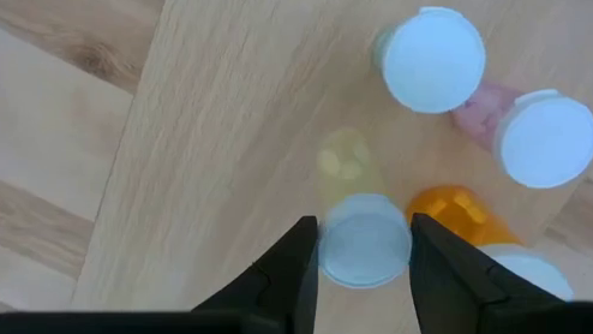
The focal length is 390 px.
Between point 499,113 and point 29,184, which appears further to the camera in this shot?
point 29,184

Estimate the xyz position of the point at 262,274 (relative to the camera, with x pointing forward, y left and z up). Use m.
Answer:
(0.071, 0.006, -0.020)

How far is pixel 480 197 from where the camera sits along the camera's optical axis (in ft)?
0.584

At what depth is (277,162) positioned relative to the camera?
17.9cm

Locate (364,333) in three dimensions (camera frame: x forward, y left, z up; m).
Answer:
(0.206, -0.036, -0.088)

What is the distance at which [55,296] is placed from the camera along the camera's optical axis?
0.265 m

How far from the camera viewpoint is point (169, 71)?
0.168 m

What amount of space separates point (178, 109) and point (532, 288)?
0.493 ft

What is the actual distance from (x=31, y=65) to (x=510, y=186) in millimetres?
254

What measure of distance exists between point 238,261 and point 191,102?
0.263 feet

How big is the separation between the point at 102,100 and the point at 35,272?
0.128m

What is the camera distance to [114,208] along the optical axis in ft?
0.623

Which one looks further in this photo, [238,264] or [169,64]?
[238,264]

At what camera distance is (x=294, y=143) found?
17.5cm

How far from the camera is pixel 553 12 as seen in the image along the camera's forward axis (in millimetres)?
151

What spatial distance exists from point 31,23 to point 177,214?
129mm

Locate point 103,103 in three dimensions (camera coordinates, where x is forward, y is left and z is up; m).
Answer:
(0.221, 0.106, 0.035)

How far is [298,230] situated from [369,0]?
105 millimetres

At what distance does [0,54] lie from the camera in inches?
8.50

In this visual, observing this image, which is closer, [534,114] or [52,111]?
[534,114]

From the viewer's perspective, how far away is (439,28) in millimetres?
99

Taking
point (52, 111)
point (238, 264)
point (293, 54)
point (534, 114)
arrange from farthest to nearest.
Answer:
point (52, 111) > point (238, 264) > point (293, 54) > point (534, 114)

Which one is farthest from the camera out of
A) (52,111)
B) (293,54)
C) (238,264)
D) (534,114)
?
(52,111)
